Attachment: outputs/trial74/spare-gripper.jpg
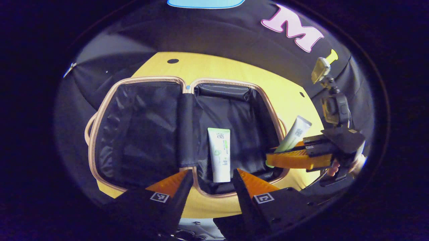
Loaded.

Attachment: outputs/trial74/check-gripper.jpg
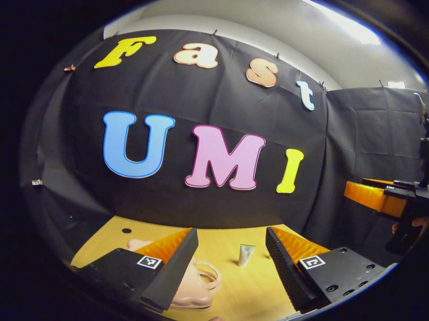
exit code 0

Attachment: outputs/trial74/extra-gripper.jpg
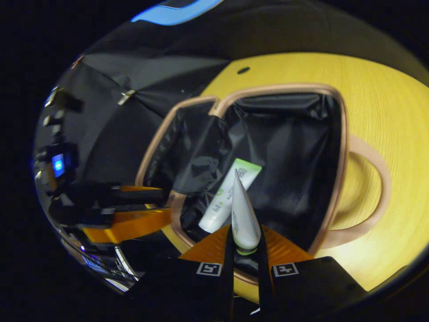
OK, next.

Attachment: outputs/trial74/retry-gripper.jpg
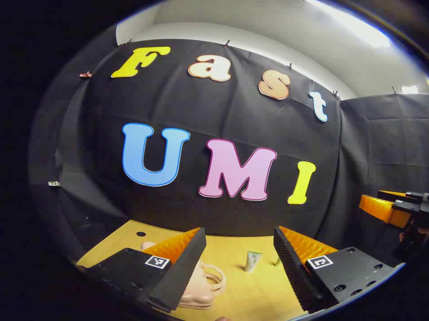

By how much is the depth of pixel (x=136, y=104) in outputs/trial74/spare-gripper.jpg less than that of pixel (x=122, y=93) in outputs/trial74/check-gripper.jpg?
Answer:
0.251 m.
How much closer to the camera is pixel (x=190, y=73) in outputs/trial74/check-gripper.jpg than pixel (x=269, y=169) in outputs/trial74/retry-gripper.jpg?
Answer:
0.134 m.
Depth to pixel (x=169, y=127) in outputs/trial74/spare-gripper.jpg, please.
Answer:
Roughly 0.232 m.
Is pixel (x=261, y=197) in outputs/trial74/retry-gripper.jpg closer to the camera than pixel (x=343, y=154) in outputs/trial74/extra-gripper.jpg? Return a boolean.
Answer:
False
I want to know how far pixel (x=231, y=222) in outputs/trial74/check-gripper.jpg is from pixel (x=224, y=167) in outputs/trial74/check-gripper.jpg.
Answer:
Roughly 0.357 m.
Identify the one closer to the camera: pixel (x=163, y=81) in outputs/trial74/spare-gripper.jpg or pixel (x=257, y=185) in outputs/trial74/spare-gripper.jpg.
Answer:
Pixel (x=257, y=185) in outputs/trial74/spare-gripper.jpg.
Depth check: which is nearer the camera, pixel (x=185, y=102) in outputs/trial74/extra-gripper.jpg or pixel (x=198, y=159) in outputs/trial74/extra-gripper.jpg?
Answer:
Pixel (x=198, y=159) in outputs/trial74/extra-gripper.jpg.
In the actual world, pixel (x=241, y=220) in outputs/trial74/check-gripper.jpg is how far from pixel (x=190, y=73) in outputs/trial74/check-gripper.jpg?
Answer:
Roughly 0.887 m.
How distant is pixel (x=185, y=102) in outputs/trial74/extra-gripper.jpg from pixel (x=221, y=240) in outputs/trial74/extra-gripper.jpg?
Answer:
Roughly 0.382 m.
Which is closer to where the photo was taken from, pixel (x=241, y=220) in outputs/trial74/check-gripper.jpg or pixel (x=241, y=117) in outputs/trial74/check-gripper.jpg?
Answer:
Pixel (x=241, y=117) in outputs/trial74/check-gripper.jpg.
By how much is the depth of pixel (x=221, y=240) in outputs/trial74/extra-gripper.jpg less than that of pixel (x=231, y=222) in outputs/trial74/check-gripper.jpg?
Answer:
0.608 m.
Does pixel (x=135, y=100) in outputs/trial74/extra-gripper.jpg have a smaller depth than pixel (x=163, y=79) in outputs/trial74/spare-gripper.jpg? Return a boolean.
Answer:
False
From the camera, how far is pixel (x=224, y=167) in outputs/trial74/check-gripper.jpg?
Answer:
Roughly 0.644 m.
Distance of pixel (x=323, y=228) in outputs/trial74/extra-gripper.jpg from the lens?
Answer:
Roughly 0.098 m.
